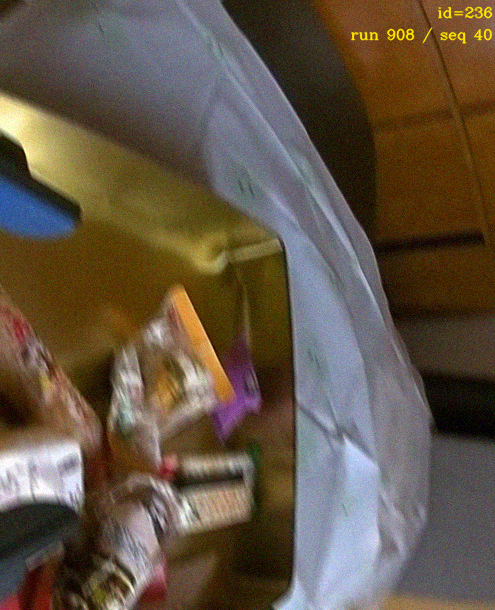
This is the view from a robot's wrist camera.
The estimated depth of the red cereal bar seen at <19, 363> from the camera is 19.5 centimetres.
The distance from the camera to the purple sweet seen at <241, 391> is 32.2 centimetres.
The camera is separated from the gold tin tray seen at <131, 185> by 27.8 centimetres.
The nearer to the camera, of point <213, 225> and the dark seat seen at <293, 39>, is point <213, 225>.
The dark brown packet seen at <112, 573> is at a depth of 19.6 centimetres.
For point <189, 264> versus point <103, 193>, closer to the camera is point <103, 193>.
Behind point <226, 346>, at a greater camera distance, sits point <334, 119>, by 36.5 centimetres.
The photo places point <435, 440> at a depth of 105.7 centimetres.
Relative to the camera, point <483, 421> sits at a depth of 108.8 centimetres.
